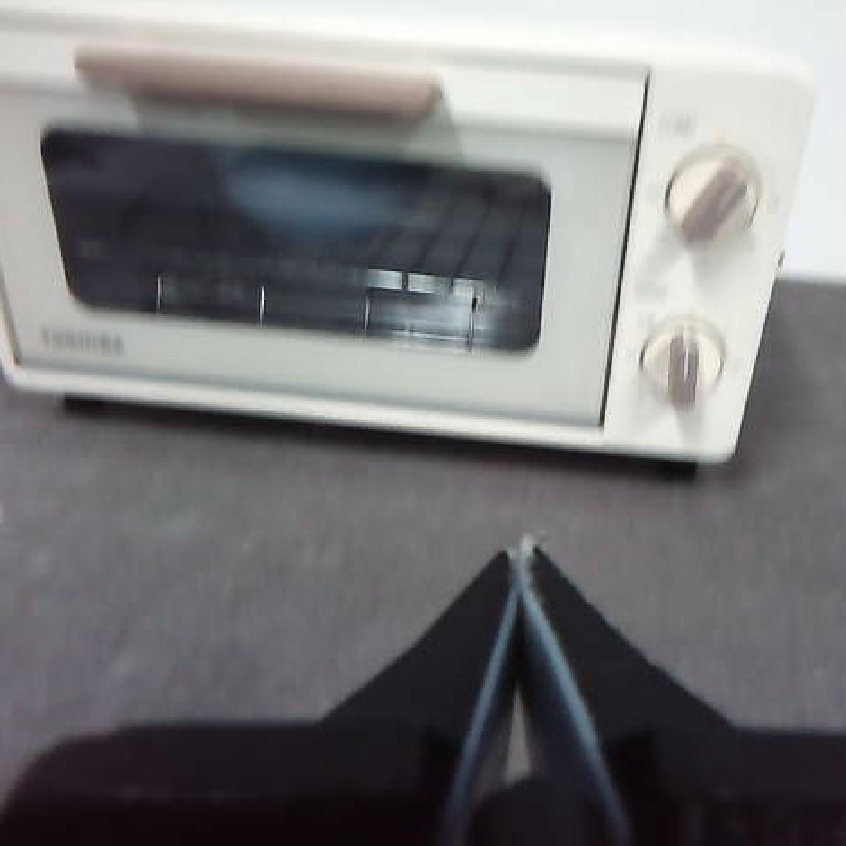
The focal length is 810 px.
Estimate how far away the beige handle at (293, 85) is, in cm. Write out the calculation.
True size ≈ 13.4 cm
Edges: (77, 66), (436, 99)
Size in the image = √((436 − 77)² + (99 − 66)²) = 361 px
Depth = focal length × true size ÷ size in the image = 810 × 13.4 ÷ 361 = 30.1 cm
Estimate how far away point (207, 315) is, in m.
0.380
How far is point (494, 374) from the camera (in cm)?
38.3
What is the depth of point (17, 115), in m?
0.336
